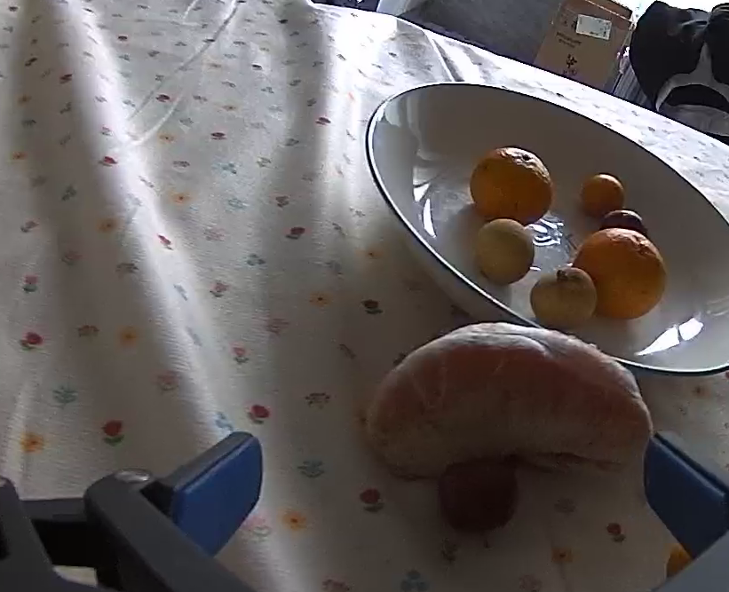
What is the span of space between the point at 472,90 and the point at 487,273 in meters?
0.126

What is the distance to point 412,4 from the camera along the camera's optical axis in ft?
8.426

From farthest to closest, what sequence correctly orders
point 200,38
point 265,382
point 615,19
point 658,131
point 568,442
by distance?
point 615,19
point 658,131
point 200,38
point 265,382
point 568,442

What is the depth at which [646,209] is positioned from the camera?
0.349m

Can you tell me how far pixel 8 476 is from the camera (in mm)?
169

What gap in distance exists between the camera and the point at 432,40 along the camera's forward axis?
1.605 ft

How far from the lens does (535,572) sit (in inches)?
7.56

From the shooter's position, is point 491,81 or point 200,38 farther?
point 491,81

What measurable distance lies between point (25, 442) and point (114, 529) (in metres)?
0.120

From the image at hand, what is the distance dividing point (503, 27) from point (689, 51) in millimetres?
1714

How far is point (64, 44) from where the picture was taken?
32.4cm

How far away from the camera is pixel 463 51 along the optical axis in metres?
0.505

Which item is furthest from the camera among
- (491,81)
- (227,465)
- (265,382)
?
(491,81)

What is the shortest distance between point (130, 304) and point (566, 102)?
39.4 cm

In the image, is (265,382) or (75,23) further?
(75,23)

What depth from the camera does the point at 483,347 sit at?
0.659ft

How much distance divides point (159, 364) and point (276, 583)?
7.8 centimetres

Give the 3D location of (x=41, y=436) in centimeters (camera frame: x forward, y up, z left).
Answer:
(18.2, -4.3, 10.0)

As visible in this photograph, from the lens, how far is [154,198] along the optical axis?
0.267 metres

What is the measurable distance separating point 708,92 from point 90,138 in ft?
3.900

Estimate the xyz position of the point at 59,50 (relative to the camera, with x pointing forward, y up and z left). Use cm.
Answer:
(32.1, 13.3, 17.3)

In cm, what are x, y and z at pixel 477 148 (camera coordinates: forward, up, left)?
(34.6, 7.9, -6.0)

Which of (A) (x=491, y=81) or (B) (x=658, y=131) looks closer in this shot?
(A) (x=491, y=81)
